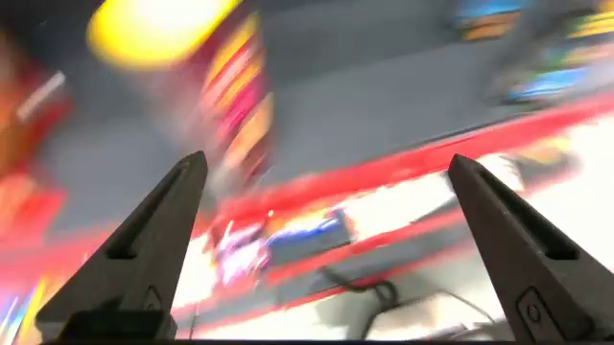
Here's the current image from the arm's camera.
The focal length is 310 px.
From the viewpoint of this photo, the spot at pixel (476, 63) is 42.5 cm away.
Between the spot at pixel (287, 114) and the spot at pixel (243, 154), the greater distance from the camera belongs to the spot at pixel (287, 114).
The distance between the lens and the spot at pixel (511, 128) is 38.2 cm.
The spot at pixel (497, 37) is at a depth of 43.9 cm.
